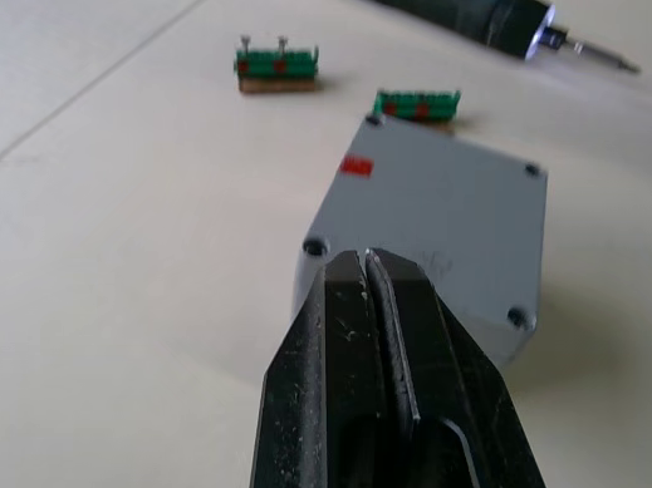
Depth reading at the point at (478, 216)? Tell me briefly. From the lens, the point at (478, 216) is about 6.4 in away.
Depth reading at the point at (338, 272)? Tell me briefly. From the lens, the point at (338, 272) is about 3.1 in away.
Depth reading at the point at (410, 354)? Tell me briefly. From the lens, the point at (410, 354) is about 2.5 in away.
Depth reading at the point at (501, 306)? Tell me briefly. From the lens, the point at (501, 306) is about 5.6 in away.
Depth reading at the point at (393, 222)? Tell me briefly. From the lens, the point at (393, 222) is about 6.1 in away.
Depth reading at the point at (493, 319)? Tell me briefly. From the lens, the point at (493, 319) is about 5.5 in away.
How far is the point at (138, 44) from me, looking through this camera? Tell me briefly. Relative to the camera, the point at (138, 44) sits at a depth of 11.1 in.
